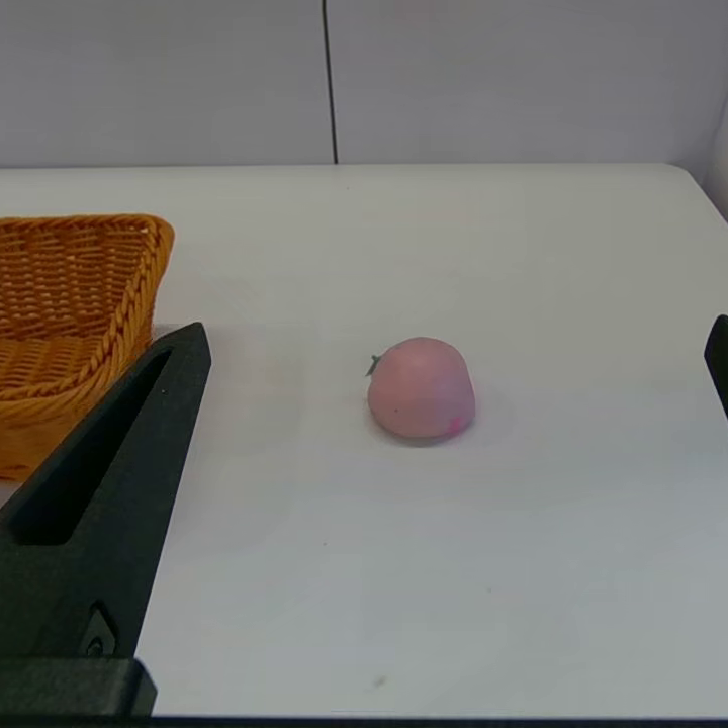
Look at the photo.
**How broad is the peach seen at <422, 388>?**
5.8 cm wide.

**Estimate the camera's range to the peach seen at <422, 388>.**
The camera is 34.5 cm from the peach seen at <422, 388>.

